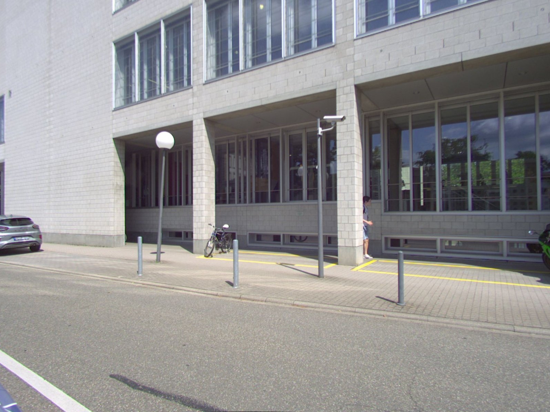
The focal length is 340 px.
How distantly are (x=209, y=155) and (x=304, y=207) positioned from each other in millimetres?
3933

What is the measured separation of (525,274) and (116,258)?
11888mm

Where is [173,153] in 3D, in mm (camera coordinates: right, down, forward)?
(-5184, -2576, 17132)

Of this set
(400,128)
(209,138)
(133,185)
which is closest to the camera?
(209,138)

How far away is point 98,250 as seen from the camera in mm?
14752

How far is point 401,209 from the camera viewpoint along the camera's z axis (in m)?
11.4

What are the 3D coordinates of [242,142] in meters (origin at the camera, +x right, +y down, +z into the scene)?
(-1.41, -2.68, 14.83)

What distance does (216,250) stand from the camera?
11623 millimetres

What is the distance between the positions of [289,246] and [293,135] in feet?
13.9

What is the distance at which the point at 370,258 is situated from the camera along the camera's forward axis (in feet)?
34.3

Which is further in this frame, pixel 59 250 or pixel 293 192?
pixel 59 250

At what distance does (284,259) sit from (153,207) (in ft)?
41.8

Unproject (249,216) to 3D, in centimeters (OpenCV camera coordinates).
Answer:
(-105, 43, 1397)

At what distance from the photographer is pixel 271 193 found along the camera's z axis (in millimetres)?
14006

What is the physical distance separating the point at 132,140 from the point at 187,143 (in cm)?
243

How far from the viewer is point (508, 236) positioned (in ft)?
31.7

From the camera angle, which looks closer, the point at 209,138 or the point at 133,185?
the point at 209,138

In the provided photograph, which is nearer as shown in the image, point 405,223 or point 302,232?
point 405,223

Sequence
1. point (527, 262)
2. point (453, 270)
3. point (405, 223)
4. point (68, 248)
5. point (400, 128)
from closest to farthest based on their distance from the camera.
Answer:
point (453, 270)
point (527, 262)
point (405, 223)
point (400, 128)
point (68, 248)

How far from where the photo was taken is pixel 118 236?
1491cm

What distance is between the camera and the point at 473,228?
397 inches

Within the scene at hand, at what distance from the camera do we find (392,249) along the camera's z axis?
11594 mm

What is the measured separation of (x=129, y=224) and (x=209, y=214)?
8066mm
